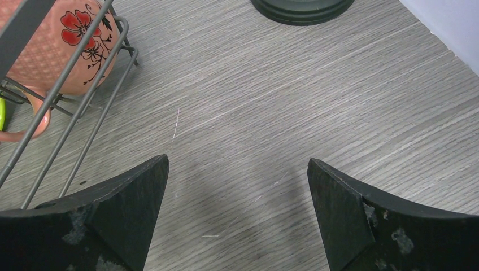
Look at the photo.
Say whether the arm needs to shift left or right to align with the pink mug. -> left
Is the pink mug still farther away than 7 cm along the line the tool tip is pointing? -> nope
